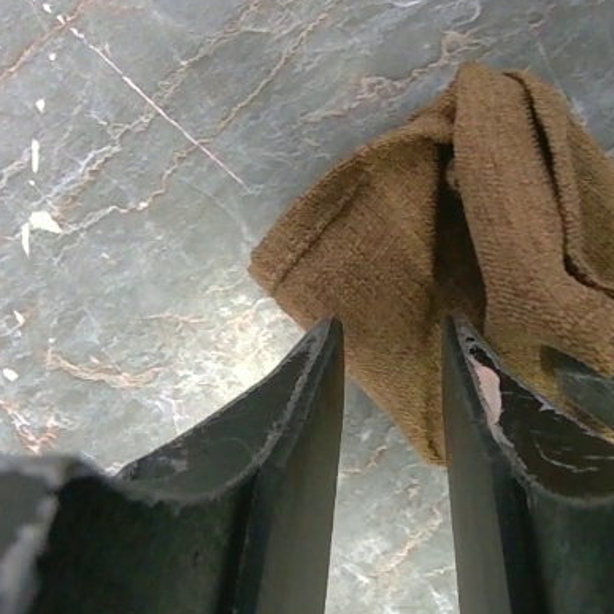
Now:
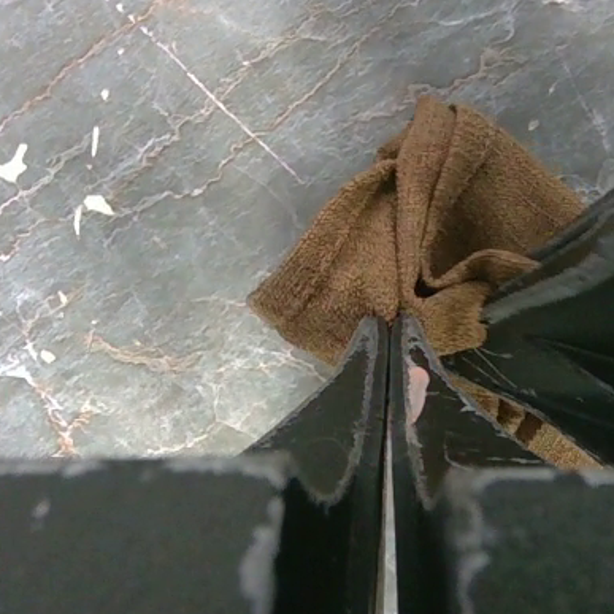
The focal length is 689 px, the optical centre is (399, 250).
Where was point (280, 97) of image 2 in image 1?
[222, 99]
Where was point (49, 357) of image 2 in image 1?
[12, 375]
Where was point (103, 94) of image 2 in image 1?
[39, 105]
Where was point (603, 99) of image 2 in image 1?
[584, 83]
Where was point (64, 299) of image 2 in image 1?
[20, 318]
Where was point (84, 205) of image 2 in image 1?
[31, 223]
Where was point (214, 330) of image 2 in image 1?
[170, 347]
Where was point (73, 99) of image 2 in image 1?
[9, 111]
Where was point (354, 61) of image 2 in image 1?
[300, 54]
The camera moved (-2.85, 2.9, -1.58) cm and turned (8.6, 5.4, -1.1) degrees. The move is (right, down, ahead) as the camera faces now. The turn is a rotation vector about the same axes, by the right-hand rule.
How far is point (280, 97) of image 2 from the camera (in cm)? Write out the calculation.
Match in image 1: (222, 99)
Lens distortion: small
With the camera's turn undone = (222, 99) rotated by (-8.6, -5.4, 1.1) degrees = (157, 198)
Shift in x = 157 - 280 = -123 px
Pixels from centre = 157 - 399 = -242 px
Depth = (focal length * move right - pixels from centre * move ahead) / shift = (689 * (-2.85) - (-242) * (-1.58)) / (-123) = (-1963.65 - 382.36) / (-123) = -2346.01 / (-123) = 19.1 cm
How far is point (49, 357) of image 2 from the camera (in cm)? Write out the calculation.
Match in image 1: (12, 375)
Lens distortion: small
With the camera's turn undone = (12, 375) rotated by (-8.6, -5.4, 1.1) degrees = (-101, 488)
Shift in x = -101 - 49 = -150 px
Pixels from centre = -101 - 399 = -500 px
Depth = (focal length * move right - pixels from centre * move ahead) / shift = (689 * (-2.85) - (-500) * (-1.58)) / (-150) = (-1963.65 - 790) / (-150) = -2753.65 / (-150) = 18.4 cm
